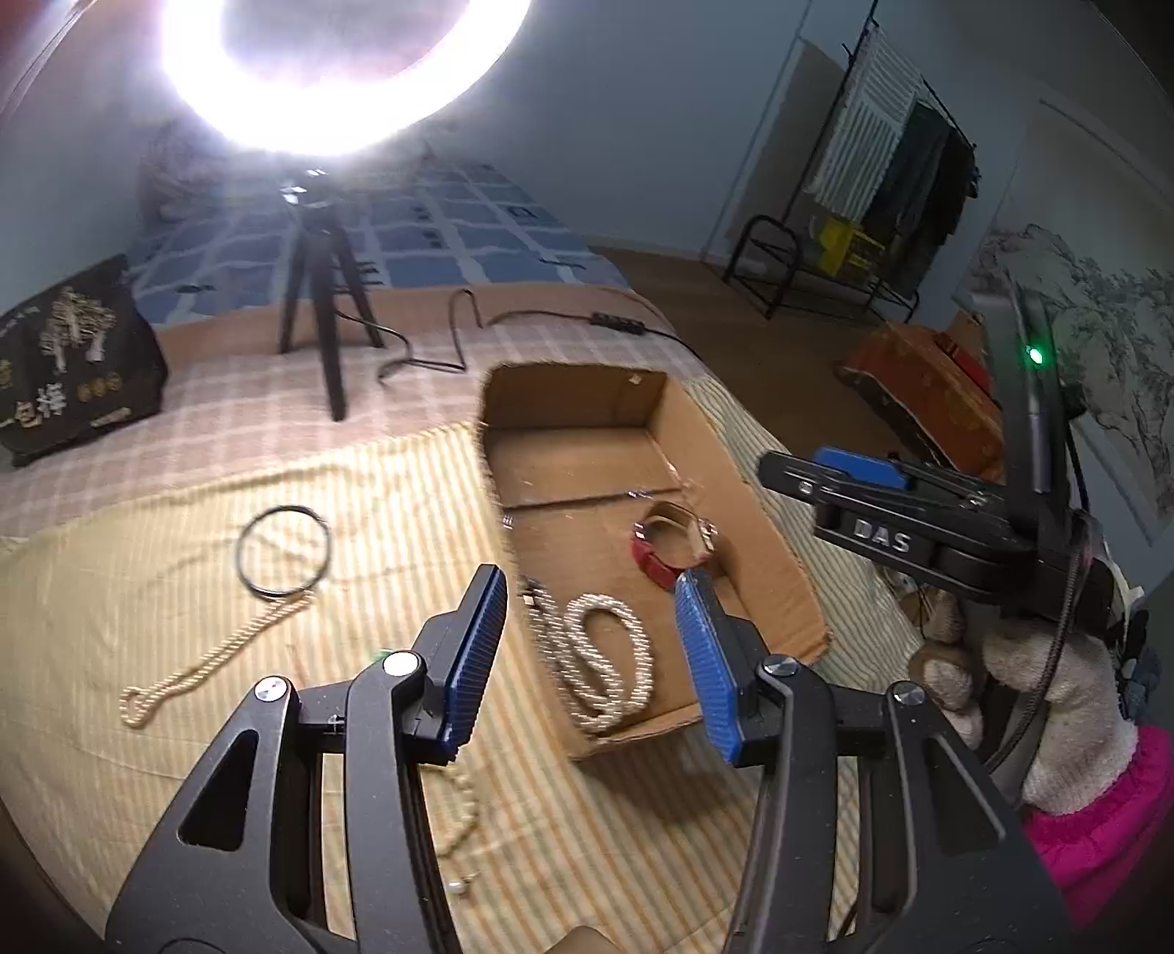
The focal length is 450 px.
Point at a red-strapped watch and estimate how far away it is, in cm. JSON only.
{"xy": [698, 531], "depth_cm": 31.4}
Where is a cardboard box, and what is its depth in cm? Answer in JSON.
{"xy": [580, 442], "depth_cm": 37.1}
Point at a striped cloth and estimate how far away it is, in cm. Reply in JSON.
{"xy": [629, 842], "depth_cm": 17.9}
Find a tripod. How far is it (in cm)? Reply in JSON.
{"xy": [320, 243], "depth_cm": 27.1}
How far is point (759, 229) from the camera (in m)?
1.778
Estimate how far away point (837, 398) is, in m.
1.388
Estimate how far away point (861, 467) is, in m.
0.217
